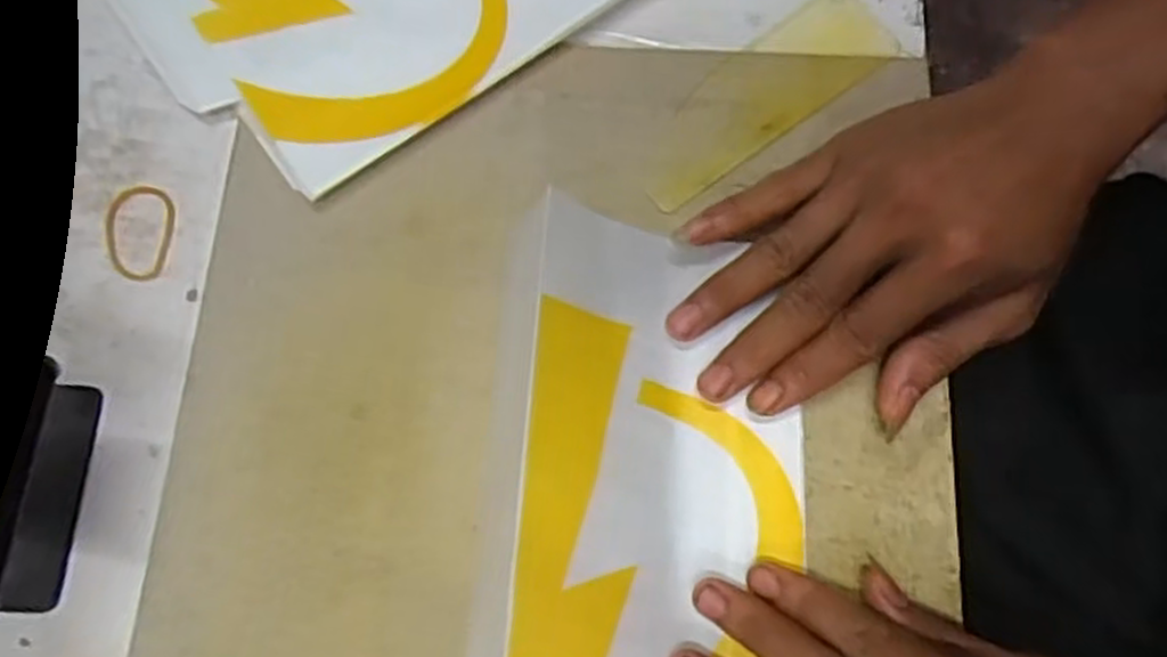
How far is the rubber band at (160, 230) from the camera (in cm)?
34.6
